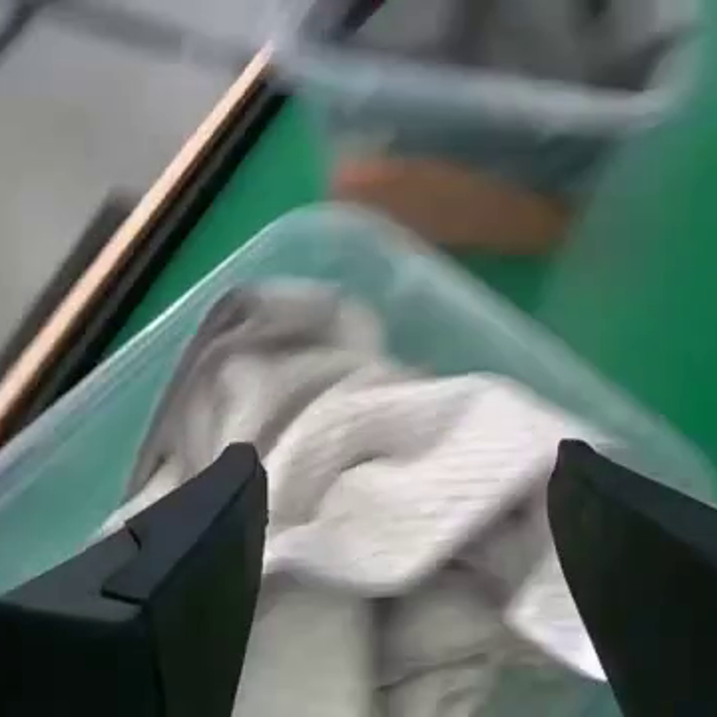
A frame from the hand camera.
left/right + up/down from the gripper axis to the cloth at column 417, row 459 right 0.013 meters; down 0.047 meters
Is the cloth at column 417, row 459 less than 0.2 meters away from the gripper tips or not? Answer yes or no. yes
